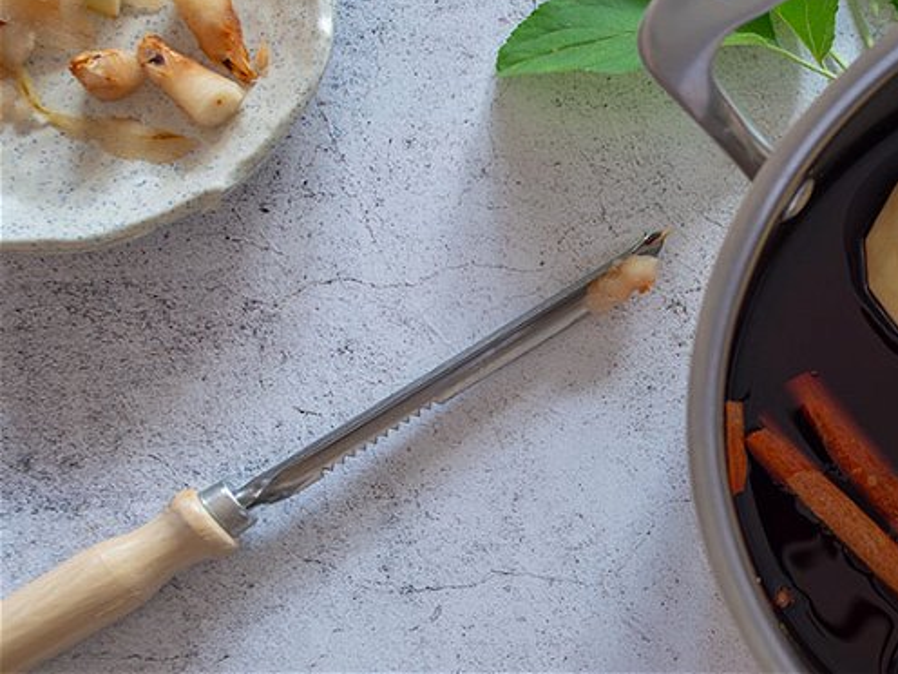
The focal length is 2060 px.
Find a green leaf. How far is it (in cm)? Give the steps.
Position in the image: (580, 31)
Endpoints: (495, 64), (649, 0)
Size in pixels = sqrt((649 - 495)^2 + (64 - 0)^2) = 167 px
Physical size: about 5.1 cm
Distance = focal length * physical size / size in pixels = 2060 * 5.1 / 167 = 62.9 cm
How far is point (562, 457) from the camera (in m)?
0.652
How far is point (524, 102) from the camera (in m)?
0.663
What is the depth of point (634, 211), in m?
0.658
